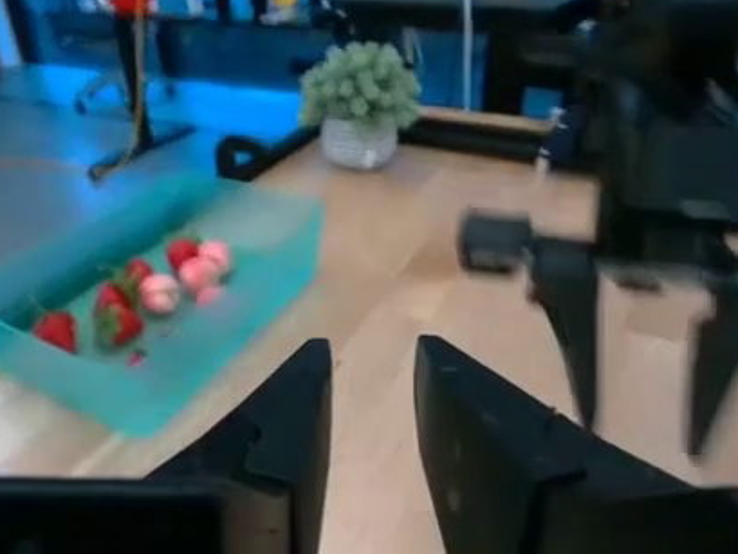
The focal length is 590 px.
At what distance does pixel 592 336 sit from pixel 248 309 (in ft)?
0.822

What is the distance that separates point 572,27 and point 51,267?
0.999 m

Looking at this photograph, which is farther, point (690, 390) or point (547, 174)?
point (547, 174)

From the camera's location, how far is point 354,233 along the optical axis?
606 mm

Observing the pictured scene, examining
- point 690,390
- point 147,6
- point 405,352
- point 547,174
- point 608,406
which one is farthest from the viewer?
point 147,6

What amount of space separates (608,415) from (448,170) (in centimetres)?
41.2

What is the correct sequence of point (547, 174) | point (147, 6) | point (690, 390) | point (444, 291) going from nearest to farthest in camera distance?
1. point (690, 390)
2. point (444, 291)
3. point (547, 174)
4. point (147, 6)

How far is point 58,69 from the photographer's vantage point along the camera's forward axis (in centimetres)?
426.8

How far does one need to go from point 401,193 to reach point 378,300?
216 millimetres

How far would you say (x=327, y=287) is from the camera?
52.1 cm

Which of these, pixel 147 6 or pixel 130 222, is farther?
pixel 147 6

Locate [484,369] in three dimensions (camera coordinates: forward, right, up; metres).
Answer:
(0.091, 0.017, -0.014)

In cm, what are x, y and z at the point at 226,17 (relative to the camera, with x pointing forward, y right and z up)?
(241.1, -61.0, 110.9)

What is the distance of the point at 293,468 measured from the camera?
0.208 feet

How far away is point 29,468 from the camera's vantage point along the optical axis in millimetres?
347

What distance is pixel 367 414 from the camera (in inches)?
15.59

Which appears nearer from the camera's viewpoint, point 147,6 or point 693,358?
point 693,358

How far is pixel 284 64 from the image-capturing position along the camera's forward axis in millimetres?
3704

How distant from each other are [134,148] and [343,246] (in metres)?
2.894

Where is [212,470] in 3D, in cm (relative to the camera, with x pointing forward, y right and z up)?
(5.9, -1.6, -2.0)

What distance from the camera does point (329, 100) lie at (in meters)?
0.692

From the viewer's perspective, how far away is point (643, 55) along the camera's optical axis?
0.264m

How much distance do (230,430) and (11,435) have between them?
1.254 ft
